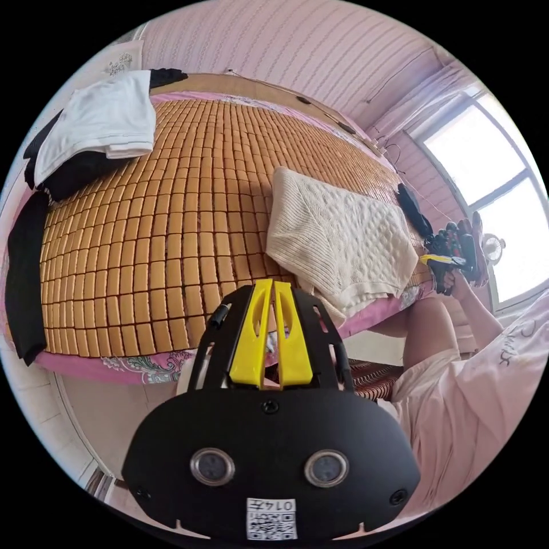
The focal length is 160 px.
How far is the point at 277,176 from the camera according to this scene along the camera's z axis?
24.6 cm

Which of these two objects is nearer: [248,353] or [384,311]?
[248,353]

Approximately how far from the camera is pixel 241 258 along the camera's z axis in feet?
0.755

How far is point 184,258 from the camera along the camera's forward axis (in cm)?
19.5

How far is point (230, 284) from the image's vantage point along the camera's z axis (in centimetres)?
21.2

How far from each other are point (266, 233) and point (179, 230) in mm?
136

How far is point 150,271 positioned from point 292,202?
8.97 inches

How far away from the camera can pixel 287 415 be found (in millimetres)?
43

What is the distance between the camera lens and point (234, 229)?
0.237 metres

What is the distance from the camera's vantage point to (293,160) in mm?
359

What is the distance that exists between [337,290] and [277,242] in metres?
0.120

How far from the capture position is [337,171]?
0.437m

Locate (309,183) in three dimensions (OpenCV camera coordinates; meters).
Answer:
(0.057, -0.172, 0.259)

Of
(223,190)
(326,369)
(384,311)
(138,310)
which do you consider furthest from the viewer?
(384,311)

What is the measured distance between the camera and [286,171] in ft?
0.804

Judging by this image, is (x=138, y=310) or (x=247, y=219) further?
(x=247, y=219)

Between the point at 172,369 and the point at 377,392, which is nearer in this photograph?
the point at 172,369

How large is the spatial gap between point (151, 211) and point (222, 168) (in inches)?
6.42

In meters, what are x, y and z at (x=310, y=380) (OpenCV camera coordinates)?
(0.014, 0.042, 0.060)

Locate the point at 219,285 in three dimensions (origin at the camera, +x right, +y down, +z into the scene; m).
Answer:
(-0.077, 0.007, 0.205)

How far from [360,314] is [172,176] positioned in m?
0.443

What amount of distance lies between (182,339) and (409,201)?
100.8 cm

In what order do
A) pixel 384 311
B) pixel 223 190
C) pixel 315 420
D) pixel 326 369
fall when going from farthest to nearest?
1. pixel 384 311
2. pixel 223 190
3. pixel 326 369
4. pixel 315 420
